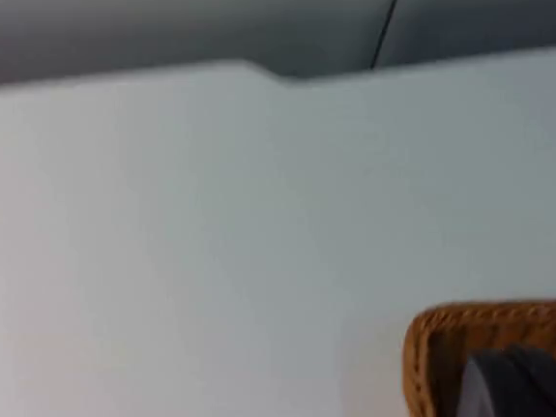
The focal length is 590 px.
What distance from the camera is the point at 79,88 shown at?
59.6cm

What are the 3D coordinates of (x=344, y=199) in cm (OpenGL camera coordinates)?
(6.1, 0.8, -54.1)

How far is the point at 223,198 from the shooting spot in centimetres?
53.2

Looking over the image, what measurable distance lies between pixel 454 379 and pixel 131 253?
27.5 cm

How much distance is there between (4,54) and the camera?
60.1cm

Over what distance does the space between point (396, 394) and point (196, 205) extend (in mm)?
230

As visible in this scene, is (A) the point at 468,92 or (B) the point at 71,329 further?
(A) the point at 468,92

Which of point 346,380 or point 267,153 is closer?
point 346,380

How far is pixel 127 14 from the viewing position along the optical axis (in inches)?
23.23

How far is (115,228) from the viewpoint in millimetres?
510

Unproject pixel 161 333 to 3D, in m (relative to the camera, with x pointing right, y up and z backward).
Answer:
(-0.090, -0.097, -0.462)

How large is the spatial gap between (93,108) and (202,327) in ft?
0.831

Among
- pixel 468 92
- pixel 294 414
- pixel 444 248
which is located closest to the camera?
pixel 294 414

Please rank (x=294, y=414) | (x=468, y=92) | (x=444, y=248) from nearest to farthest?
(x=294, y=414) < (x=444, y=248) < (x=468, y=92)

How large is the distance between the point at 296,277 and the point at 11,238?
9.42 inches

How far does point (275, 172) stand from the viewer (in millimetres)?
552

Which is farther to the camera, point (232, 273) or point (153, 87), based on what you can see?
point (153, 87)

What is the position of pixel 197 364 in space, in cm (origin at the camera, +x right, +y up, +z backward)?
(-6.1, -11.8, -45.1)

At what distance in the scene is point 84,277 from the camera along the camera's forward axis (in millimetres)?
484

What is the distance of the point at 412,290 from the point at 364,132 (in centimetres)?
17.3

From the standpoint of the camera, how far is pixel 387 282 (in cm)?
49.7

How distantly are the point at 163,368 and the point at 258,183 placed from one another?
0.186m

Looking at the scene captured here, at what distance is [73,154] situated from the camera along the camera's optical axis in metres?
0.549
